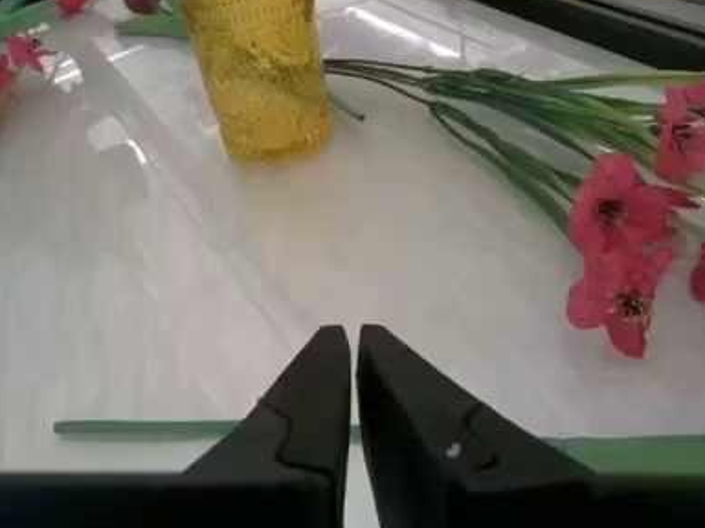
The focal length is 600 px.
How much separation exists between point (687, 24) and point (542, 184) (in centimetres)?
16.0

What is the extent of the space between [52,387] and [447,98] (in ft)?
0.826

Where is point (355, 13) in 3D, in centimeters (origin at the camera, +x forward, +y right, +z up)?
(44.6, 0.1, 19.0)

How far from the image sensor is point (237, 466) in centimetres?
5.8

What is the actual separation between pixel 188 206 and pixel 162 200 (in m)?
0.016

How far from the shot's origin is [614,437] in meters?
0.190

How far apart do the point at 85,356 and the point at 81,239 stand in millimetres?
79

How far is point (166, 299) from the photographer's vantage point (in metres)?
0.248

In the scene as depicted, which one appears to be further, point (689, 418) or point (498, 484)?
point (689, 418)

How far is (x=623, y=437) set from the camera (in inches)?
7.47

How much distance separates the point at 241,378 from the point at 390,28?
0.300 m

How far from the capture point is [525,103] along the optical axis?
309 millimetres

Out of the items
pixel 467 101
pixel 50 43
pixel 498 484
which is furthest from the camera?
pixel 50 43

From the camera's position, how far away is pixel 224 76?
0.936ft

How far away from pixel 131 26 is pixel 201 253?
0.304m

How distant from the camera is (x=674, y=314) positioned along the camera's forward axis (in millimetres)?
222

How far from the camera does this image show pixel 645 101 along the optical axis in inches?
12.30

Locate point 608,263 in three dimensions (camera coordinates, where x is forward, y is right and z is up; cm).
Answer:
(21.6, 8.9, 0.0)

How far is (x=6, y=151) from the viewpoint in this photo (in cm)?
35.3

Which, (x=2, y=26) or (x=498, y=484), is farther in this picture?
(x=2, y=26)

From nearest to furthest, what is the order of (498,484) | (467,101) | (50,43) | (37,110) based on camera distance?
1. (498,484)
2. (467,101)
3. (37,110)
4. (50,43)

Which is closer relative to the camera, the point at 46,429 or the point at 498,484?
the point at 498,484

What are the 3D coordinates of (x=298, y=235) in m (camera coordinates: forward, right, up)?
(0.271, -0.025, 0.013)
